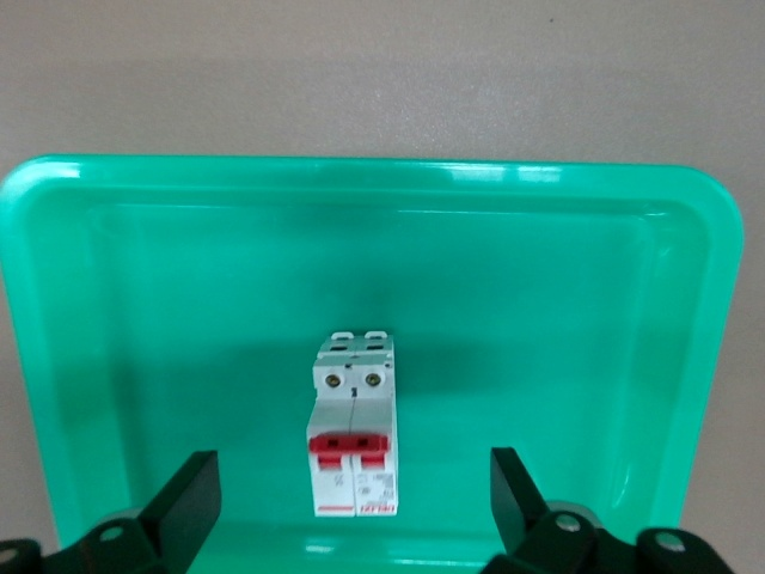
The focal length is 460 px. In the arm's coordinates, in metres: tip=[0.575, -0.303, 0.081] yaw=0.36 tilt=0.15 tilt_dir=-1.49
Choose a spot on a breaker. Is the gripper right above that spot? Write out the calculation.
Breaker: at (354, 414)
Spot straight below the gripper: (359, 426)
Gap right in the image: about -0.003 m
Gap up in the image: about -0.001 m
Image right, in the arm's axes = (cos(yaw), sin(yaw)) = (cos(0.36), sin(0.36)) = (0.936, 0.352)
Image up, in the arm's axes = (-sin(yaw), cos(yaw)) = (-0.352, 0.936)
Move = gap right * image right + gap up * image up = -0.003 * (0.936, 0.352) + (-0.001) * (-0.352, 0.936) = (-0.002, -0.002) m
New position = tip + move = (0.575, -0.303) + (-0.002, -0.002) = (0.573, -0.305) m
Length of the move = sqrt((-0.002)^2 + (-0.002)^2) = 0.003 m
Lined up (within 0.02 m)? 0.003 < 0.02, so yes
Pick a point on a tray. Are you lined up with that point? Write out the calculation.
Tray: at (597, 298)
Spot straight below the gripper: (359, 426)
Gap right in the image: about 0.116 m
Gap up in the image: about 0.033 m
Image right, in the arm's axes = (cos(yaw), sin(yaw)) = (cos(0.36), sin(0.36)) = (0.936, 0.352)
Image up, in the arm's axes = (-sin(yaw), cos(yaw)) = (-0.352, 0.936)
Move = gap right * image right + gap up * image up = 0.116 * (0.936, 0.352) + 0.033 * (-0.352, 0.936) = (0.097, 0.072) m
New position = tip + move = (0.575, -0.303) + (0.097, 0.072) = (0.672, -0.231) m
Length of the move = sqrt(0.097^2 + 0.072^2) = 0.121 m
Lined up (within 0.02 m)? 0.121 >= 0.02, so no
